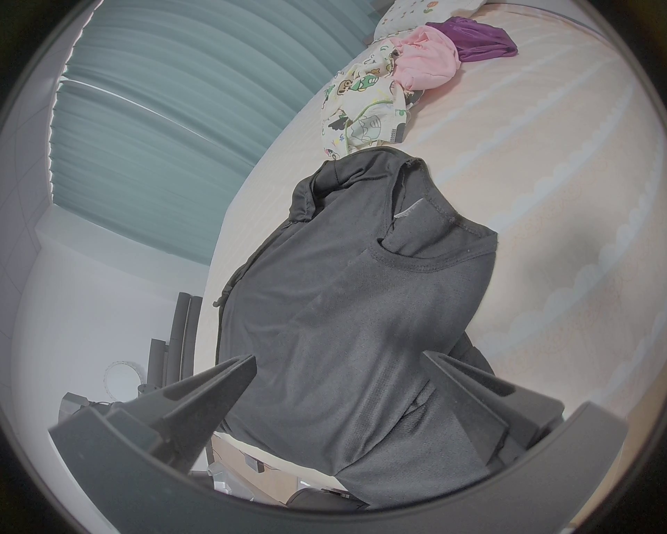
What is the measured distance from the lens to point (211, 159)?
4.049 ft

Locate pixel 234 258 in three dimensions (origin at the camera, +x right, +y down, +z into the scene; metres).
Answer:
(-0.350, -0.034, 0.590)

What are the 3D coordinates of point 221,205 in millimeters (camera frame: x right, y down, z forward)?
(-1179, -657, 1665)

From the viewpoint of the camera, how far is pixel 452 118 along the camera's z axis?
16.3 centimetres

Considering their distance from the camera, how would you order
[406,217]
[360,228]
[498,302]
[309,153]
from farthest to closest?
[309,153] → [360,228] → [406,217] → [498,302]

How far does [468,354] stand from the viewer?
99 mm

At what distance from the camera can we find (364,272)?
0.604 ft

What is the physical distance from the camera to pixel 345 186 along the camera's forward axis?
24.6 centimetres

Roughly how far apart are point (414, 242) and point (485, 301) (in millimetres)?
77

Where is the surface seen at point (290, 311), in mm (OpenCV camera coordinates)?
(-61, 62, 252)

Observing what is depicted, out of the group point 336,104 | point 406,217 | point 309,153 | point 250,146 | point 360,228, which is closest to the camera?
point 406,217

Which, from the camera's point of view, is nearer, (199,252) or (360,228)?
(360,228)

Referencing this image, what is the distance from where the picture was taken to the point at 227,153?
48.49 inches

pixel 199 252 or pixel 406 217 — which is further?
pixel 199 252

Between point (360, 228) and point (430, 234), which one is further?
point (360, 228)

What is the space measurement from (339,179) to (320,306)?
7.04 inches

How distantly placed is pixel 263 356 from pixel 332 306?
0.167 meters

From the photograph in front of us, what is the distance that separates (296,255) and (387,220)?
155mm

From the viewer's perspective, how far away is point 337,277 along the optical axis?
8.15 inches

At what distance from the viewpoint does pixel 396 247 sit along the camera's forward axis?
16.6 centimetres

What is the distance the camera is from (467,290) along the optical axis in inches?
4.43

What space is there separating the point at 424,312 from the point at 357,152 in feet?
0.757

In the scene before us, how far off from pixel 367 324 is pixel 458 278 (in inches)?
3.50
